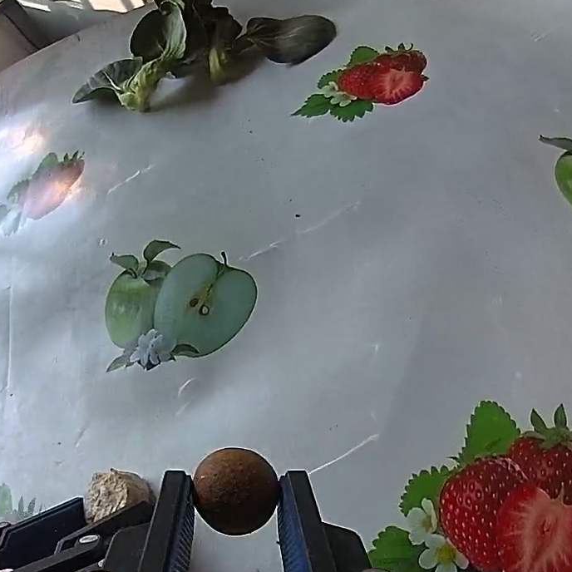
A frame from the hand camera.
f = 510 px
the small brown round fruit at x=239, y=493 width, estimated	0.8 inches
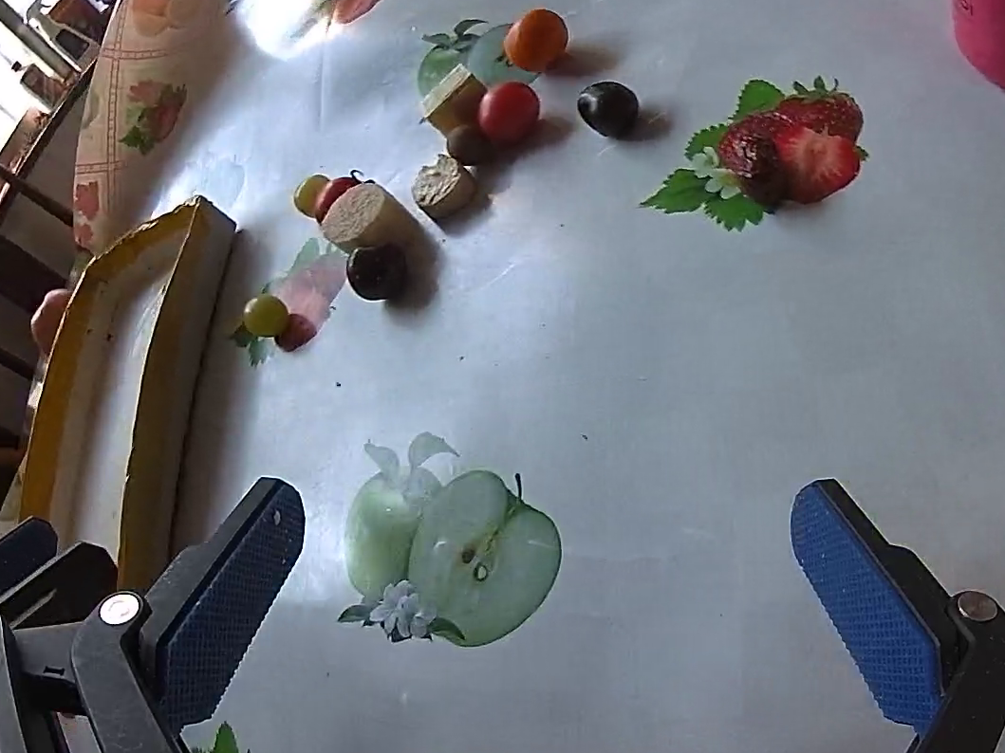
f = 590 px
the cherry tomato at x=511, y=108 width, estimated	1.2 inches
